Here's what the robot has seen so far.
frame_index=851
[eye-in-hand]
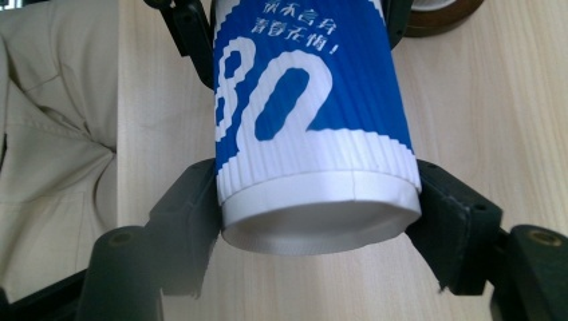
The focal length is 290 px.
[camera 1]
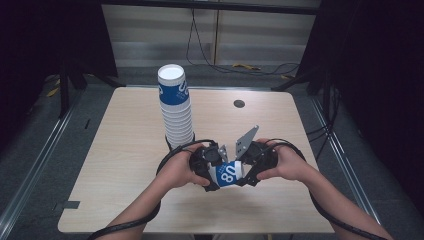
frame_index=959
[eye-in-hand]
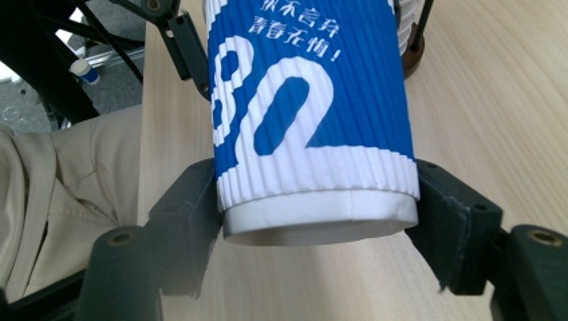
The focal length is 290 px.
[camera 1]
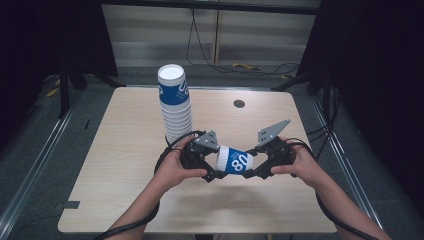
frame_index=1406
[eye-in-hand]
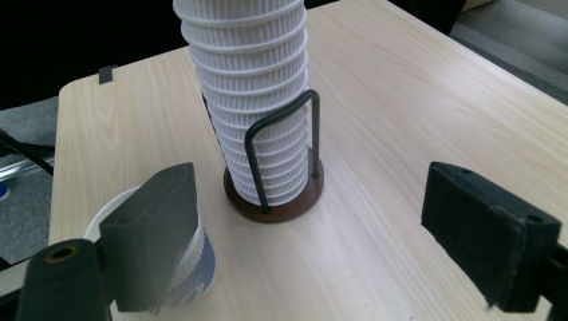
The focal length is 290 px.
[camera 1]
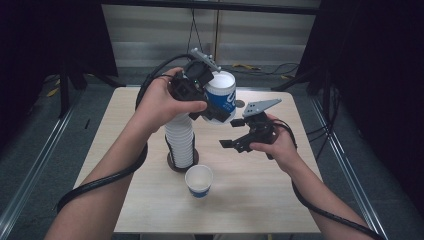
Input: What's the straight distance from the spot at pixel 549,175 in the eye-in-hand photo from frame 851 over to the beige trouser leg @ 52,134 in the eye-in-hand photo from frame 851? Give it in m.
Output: 0.430 m
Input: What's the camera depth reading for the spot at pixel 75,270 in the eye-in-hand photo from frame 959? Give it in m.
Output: 0.307 m
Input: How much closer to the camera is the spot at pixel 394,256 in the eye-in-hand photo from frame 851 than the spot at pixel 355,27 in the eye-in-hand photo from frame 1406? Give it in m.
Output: 0.311 m
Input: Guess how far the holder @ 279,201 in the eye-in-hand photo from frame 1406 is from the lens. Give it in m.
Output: 0.279 m
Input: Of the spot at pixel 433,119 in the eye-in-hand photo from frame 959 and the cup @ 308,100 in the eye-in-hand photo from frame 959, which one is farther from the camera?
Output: The spot at pixel 433,119 in the eye-in-hand photo from frame 959
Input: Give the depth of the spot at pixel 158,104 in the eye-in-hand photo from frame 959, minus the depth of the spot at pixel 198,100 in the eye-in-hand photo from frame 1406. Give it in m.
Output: -0.117 m
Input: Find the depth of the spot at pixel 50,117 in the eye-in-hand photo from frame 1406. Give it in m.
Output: 1.458 m
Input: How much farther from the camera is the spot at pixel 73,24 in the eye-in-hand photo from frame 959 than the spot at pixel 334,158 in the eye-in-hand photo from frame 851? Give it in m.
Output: 1.107 m
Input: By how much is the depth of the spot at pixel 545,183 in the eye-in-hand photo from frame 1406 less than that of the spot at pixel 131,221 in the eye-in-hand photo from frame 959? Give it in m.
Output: 0.069 m
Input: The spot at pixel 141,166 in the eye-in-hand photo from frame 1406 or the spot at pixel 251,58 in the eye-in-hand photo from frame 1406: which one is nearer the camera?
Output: The spot at pixel 251,58 in the eye-in-hand photo from frame 1406
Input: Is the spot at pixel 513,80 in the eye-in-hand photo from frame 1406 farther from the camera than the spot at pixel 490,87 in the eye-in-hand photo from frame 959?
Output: Yep
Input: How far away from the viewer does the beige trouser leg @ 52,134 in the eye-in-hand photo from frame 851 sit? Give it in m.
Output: 0.293 m
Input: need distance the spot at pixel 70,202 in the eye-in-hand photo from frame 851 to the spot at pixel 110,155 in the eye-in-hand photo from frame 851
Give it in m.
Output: 0.062 m
